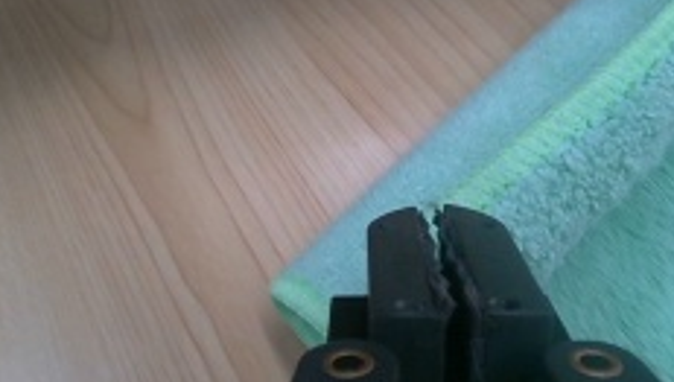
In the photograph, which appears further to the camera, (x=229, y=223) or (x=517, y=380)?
(x=229, y=223)

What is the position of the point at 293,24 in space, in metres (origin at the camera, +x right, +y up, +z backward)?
(-0.014, 0.055, -0.215)

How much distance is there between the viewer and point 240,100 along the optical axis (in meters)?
0.200

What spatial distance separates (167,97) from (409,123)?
3.03 inches

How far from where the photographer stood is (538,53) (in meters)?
0.194

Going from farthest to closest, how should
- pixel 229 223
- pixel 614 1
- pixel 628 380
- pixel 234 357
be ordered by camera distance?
pixel 614 1 → pixel 229 223 → pixel 234 357 → pixel 628 380

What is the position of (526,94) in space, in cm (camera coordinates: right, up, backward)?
(5.6, 2.8, -18.5)

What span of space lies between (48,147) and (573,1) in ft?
0.566

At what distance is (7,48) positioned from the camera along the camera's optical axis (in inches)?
8.86

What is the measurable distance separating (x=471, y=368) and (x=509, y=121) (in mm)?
118

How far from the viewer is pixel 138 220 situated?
0.181 m

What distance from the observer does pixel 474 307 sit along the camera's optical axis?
0.248 feet

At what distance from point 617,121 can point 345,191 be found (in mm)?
73

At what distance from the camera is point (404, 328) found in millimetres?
75

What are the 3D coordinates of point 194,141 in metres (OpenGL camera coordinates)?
(-0.042, 0.015, -0.194)

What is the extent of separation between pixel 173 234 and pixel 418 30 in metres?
0.100

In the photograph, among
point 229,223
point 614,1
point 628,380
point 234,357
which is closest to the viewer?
point 628,380

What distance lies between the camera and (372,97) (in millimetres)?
194

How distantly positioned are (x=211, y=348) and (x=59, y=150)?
84mm

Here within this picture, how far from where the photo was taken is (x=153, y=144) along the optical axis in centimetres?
19.5

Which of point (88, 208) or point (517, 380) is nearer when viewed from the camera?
point (517, 380)

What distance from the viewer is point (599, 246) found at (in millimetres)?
159

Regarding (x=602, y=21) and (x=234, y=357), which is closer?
(x=234, y=357)
